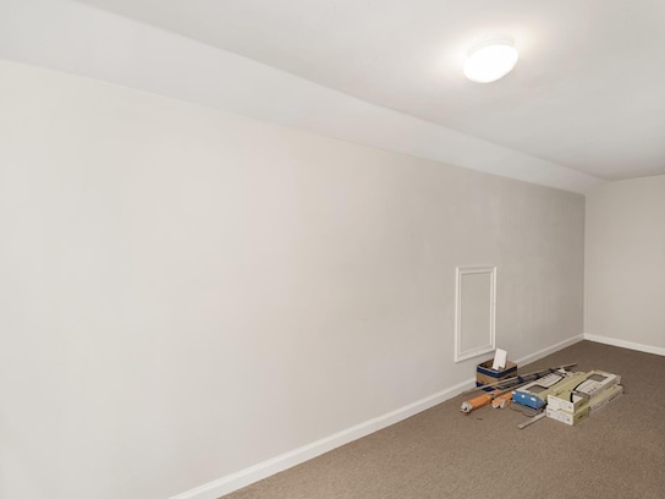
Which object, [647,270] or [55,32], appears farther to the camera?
[647,270]

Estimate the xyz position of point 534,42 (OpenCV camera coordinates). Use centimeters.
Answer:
(91, -94, 164)

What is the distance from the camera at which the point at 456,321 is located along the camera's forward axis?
10.7 feet

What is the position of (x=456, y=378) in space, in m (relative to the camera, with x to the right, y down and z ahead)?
(1.14, 1.19, 3.30)

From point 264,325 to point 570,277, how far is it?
4.62 meters

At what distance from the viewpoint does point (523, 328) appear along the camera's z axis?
4.08 m

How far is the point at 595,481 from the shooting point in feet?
7.08

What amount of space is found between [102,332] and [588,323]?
6047mm

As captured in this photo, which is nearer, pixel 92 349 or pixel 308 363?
pixel 92 349

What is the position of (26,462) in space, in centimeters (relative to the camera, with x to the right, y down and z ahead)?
(-129, 90, 142)

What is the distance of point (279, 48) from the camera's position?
166 cm

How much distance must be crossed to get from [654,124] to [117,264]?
381 centimetres

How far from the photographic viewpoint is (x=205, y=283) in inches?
73.4

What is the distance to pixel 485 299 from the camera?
3.57m

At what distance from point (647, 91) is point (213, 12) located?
2495mm

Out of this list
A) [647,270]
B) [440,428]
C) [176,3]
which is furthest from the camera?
[647,270]

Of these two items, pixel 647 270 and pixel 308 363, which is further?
pixel 647 270

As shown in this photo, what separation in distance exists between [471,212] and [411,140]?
3.57ft

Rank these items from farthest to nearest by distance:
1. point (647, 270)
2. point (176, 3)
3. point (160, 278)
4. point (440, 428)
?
point (647, 270), point (440, 428), point (160, 278), point (176, 3)

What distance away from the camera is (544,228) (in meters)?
4.40

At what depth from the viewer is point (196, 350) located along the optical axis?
1838mm

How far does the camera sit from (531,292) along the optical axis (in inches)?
165

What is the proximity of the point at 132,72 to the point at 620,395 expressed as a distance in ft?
14.8
